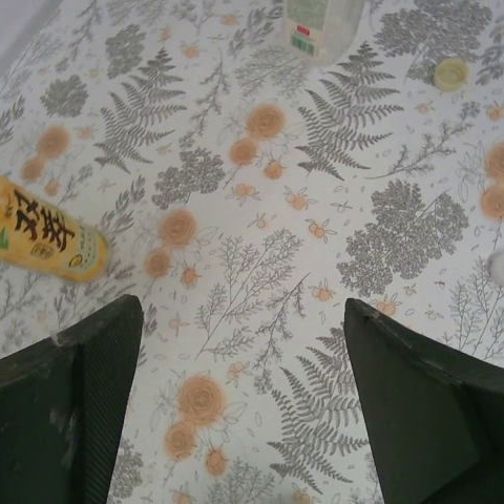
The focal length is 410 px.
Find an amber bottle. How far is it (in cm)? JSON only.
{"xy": [12, 225], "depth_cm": 29.1}
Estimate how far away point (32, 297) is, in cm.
44.7
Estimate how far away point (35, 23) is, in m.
0.54
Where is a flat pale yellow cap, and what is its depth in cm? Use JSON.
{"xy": [450, 74], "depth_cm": 40.8}
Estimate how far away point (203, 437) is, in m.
0.38
